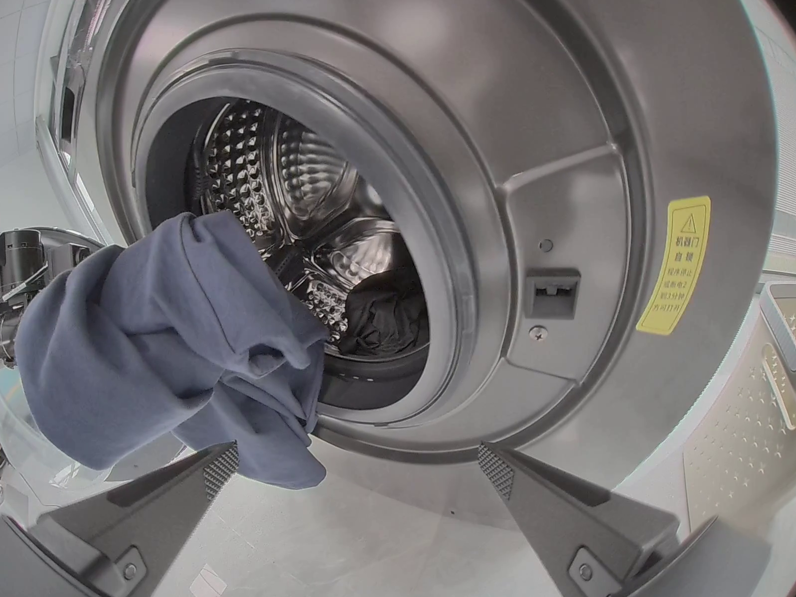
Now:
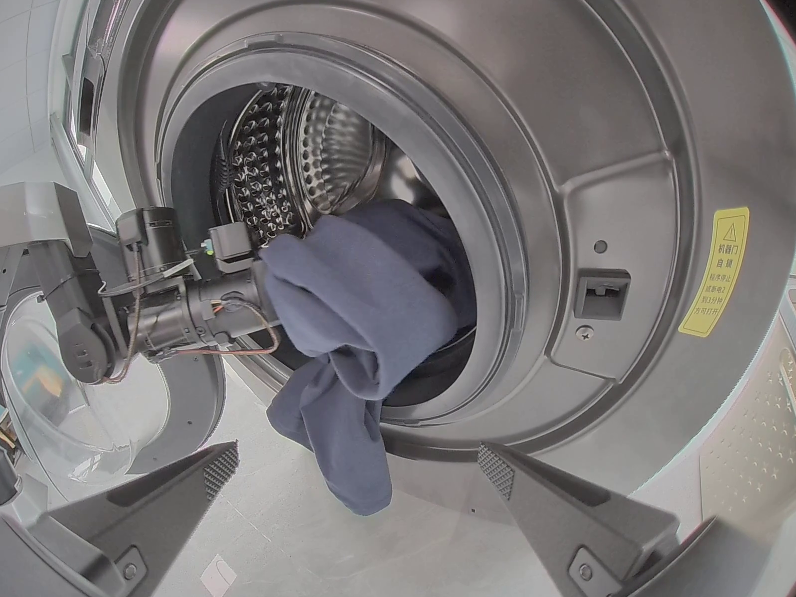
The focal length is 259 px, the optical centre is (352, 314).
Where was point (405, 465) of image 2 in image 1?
[385, 467]
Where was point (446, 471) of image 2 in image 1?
[420, 473]
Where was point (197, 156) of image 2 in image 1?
[170, 164]
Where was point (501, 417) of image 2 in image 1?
[466, 419]
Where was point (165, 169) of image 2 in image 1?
[139, 177]
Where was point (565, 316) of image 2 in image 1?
[517, 316]
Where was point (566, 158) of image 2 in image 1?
[506, 157]
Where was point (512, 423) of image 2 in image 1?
[477, 425]
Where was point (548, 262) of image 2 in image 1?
[493, 263]
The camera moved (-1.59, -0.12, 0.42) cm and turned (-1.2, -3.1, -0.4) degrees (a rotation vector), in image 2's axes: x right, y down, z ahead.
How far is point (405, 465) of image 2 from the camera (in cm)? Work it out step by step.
Match in image 1: (385, 467)
Lens distortion: too large to triangulate
Estimated depth ~ 31.3 cm
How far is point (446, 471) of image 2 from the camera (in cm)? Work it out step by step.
Match in image 1: (420, 473)
Lens distortion: too large to triangulate
Estimated depth ~ 25.8 cm
